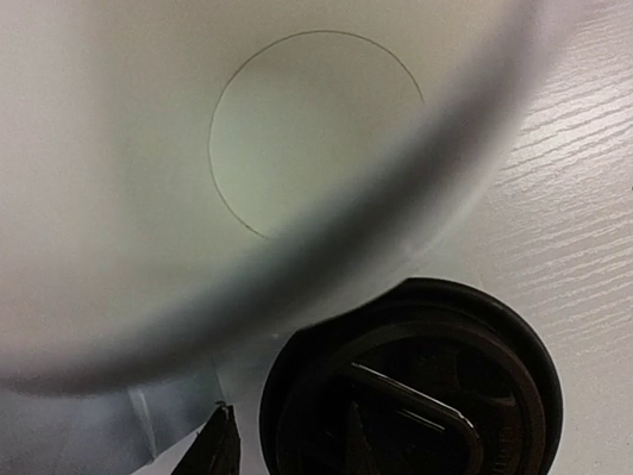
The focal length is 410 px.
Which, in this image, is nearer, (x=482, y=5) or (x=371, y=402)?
(x=371, y=402)

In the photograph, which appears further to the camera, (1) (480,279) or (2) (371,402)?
(1) (480,279)

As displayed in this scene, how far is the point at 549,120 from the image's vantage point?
0.14 meters

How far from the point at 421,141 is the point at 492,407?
0.10 metres

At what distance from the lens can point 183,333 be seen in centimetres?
16.8

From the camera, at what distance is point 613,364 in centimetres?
12.9

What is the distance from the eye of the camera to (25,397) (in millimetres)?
80

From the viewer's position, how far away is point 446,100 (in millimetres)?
152

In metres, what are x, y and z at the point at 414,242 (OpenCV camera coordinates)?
(0.038, 0.002, 0.154)

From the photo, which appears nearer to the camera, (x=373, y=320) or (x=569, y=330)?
(x=373, y=320)

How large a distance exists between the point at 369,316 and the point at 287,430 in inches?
1.72

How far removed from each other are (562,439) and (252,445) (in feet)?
0.44

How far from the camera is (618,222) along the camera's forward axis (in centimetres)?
13.2

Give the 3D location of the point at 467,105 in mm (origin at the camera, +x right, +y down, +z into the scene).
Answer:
(61, -52, 149)

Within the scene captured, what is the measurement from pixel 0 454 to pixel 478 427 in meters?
0.13

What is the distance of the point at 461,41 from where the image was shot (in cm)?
15.0

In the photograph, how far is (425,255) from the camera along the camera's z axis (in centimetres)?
15.2
